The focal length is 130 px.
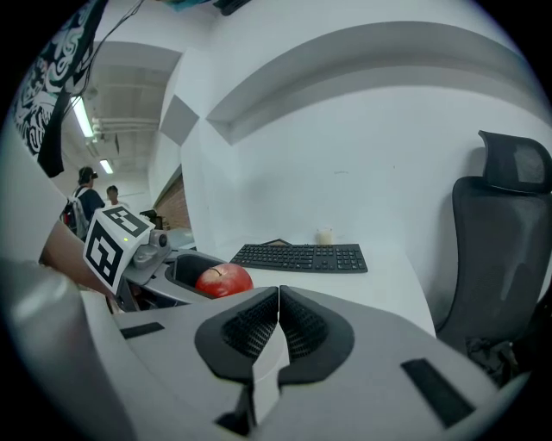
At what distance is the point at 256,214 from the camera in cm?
71.7

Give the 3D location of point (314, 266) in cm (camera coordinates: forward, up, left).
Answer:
(36.1, -12.9, -10.6)

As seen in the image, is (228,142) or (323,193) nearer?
(323,193)

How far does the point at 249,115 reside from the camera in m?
0.585

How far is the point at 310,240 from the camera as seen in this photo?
560 millimetres

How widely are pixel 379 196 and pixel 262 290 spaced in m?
0.462

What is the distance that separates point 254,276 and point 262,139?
0.607 meters

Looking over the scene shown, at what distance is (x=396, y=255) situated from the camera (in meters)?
0.343

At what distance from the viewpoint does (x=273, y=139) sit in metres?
0.543

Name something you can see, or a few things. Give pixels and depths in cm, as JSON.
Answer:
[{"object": "apple", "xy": [222, 282], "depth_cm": 14.2}]

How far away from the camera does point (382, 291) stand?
23.0 cm

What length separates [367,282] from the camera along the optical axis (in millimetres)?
273

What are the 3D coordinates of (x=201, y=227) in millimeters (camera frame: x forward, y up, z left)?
(770, -36, 493)

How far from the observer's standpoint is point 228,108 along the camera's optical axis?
534mm

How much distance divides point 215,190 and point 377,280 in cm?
78.9

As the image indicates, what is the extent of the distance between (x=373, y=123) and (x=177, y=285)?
24.20 inches

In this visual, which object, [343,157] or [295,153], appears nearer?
[343,157]

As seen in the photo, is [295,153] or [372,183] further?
[295,153]
